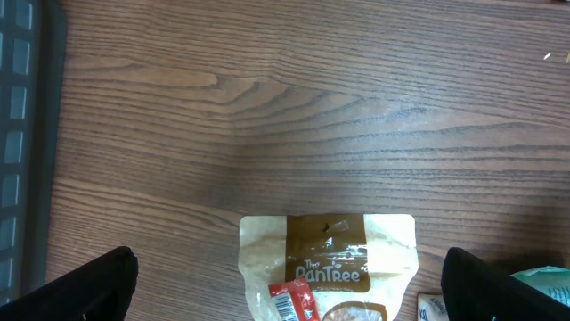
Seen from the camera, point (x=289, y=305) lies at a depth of 23.7 centimeters.
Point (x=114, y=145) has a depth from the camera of 28.1 centimeters.
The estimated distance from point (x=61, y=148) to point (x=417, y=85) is 34.5 centimeters.
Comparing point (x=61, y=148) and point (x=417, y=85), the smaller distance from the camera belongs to point (x=417, y=85).
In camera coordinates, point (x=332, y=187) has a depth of 26.1 centimeters.
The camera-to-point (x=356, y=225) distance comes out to 25.6 centimeters.
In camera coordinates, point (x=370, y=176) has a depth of 25.7 centimeters.
